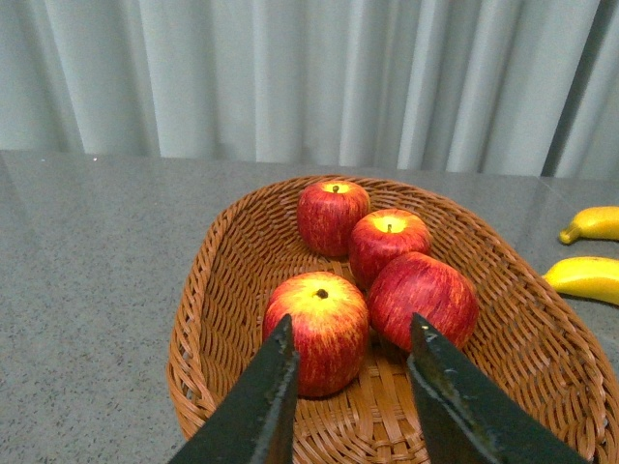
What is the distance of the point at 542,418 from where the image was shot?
211 millimetres

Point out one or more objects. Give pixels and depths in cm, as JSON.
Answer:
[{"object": "basket", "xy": [208, 280], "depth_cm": 25.8}]

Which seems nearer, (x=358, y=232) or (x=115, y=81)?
(x=358, y=232)

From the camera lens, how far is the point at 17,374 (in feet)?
0.859

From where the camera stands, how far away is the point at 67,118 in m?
0.676

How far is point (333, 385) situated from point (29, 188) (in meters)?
0.540

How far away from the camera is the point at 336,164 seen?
26.92 inches

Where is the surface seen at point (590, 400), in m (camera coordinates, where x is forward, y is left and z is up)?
(0.191, -0.140, -0.081)

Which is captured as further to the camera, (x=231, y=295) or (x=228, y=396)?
(x=231, y=295)

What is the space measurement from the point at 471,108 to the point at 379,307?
0.484 meters

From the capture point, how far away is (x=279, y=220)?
1.289 ft

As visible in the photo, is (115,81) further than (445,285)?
Yes

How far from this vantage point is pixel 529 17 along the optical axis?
562 mm

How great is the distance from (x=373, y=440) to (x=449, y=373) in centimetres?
17.0

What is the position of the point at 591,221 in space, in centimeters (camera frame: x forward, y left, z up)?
(44.4, -32.8, 1.8)

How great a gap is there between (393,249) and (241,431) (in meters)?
0.241

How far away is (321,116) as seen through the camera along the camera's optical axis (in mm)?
656

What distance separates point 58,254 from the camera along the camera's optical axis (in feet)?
1.290
